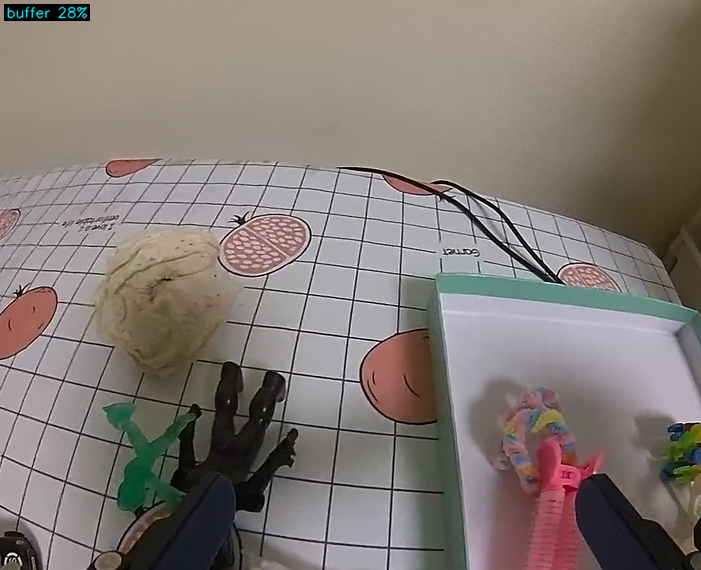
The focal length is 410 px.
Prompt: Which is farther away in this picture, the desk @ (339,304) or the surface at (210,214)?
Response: The surface at (210,214) is deeper.

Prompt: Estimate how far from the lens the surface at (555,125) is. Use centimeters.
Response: The surface at (555,125) sits about 36cm away.

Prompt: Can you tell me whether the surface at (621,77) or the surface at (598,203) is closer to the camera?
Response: Going with the surface at (621,77).

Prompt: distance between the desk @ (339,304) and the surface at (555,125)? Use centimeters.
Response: Somewhere around 30cm.

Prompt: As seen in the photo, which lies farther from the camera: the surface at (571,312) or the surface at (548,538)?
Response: The surface at (571,312) is more distant.

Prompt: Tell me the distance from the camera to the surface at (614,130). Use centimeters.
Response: Its depth is about 34cm.

